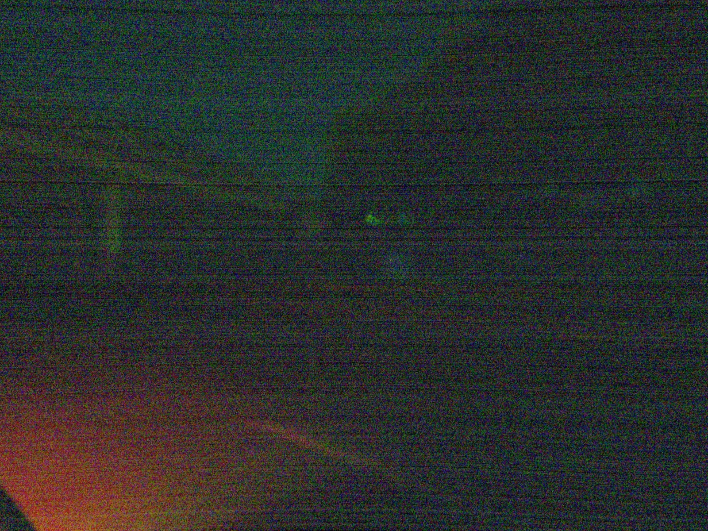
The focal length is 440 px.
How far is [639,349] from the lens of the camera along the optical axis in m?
6.92

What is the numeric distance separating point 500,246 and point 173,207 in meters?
22.1

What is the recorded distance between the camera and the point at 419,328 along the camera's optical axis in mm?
9144

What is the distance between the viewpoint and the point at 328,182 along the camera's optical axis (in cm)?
3287

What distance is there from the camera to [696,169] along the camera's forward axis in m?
22.3

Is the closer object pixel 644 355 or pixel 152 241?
pixel 644 355

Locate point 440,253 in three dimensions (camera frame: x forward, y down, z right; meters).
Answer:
(34.77, -0.91, 6.75)

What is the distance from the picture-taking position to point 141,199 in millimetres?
26958

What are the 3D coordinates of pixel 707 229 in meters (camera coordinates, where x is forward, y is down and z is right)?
(24.64, -1.90, 19.04)

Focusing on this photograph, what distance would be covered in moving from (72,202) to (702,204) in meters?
35.6

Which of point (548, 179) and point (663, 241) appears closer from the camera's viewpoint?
point (548, 179)

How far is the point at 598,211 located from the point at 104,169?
51366 mm

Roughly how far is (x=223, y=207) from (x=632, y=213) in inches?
1135

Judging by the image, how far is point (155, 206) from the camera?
29.5 m

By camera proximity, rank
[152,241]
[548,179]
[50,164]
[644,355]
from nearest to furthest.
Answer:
[644,355], [50,164], [548,179], [152,241]

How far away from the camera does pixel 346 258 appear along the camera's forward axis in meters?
41.8

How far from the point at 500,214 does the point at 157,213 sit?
24.2m

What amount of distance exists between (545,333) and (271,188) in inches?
1057

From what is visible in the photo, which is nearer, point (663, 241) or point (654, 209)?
point (663, 241)

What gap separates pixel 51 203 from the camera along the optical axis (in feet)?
87.9

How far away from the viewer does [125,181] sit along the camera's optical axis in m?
22.4

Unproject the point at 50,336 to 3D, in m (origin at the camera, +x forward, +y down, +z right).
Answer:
(9.70, 1.57, -6.85)

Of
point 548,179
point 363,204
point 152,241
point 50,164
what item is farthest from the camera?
point 152,241
